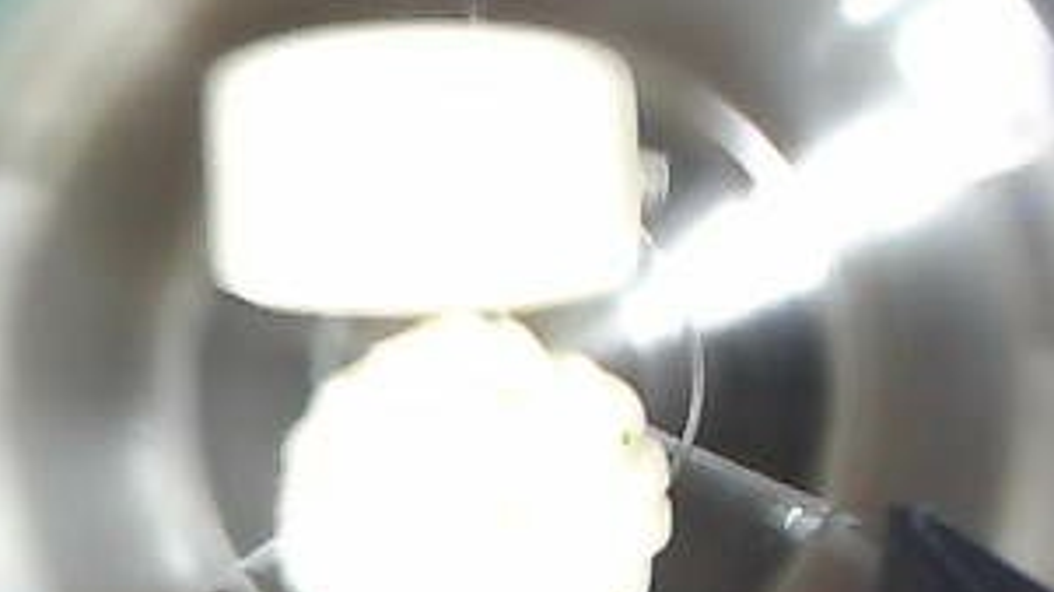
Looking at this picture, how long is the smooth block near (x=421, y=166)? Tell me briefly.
The longest visible dimension of the smooth block near (x=421, y=166) is 6.3 centimetres.
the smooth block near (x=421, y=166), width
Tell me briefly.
The width across the smooth block near (x=421, y=166) works out to 4.1 centimetres.
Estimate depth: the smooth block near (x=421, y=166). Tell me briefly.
The camera sees the smooth block near (x=421, y=166) at a depth of 21.3 centimetres.
